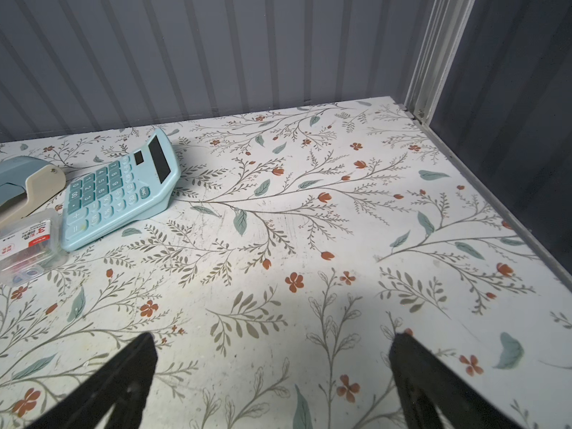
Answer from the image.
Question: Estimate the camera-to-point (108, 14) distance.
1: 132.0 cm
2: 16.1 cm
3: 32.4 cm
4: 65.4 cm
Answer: 3

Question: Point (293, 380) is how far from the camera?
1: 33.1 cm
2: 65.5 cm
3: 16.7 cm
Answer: 3

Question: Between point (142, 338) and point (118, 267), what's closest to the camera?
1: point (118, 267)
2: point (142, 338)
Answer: 2

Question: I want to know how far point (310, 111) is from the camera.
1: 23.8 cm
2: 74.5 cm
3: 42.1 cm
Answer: 3

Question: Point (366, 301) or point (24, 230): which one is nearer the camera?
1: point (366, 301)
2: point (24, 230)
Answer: 1

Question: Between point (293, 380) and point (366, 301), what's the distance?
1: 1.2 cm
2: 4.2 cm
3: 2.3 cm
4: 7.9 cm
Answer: 4

